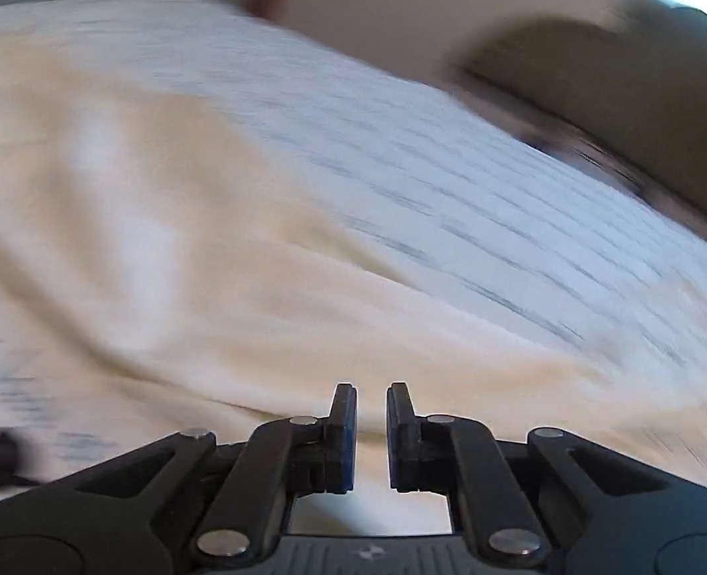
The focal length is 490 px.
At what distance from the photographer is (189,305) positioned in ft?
0.768

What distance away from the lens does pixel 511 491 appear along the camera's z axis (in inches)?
2.71

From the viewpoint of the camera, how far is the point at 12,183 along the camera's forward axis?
9.98 inches

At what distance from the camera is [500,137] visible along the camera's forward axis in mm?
685

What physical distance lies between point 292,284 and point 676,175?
1.431 m

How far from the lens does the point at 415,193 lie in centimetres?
41.3

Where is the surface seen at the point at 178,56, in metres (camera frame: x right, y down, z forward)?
(-0.205, -0.265, 0.501)

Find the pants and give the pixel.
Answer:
(124, 208)

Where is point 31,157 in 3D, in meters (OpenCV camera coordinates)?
(-0.224, -0.089, 0.281)

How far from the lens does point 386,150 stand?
47.2 cm

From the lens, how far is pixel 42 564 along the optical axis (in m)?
0.047

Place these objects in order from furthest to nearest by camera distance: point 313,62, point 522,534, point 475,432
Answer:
point 313,62
point 475,432
point 522,534

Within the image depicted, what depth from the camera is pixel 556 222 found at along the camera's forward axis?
475mm

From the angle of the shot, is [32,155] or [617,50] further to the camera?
[617,50]

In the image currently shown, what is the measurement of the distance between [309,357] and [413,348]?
0.197 feet

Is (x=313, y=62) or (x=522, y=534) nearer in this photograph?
(x=522, y=534)

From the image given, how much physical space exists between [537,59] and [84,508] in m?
1.546

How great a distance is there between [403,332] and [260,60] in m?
0.476
